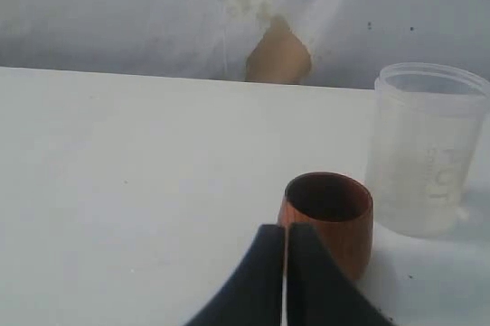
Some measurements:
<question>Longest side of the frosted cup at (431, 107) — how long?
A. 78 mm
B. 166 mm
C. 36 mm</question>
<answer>B.</answer>
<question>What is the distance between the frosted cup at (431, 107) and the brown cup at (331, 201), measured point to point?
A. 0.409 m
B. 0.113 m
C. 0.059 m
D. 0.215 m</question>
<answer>B.</answer>
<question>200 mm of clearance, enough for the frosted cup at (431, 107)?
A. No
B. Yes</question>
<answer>B.</answer>
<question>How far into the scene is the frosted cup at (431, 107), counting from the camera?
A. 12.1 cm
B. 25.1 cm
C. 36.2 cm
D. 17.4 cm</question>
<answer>C.</answer>
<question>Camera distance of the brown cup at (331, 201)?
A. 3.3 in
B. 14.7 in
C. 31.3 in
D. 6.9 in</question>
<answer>B.</answer>
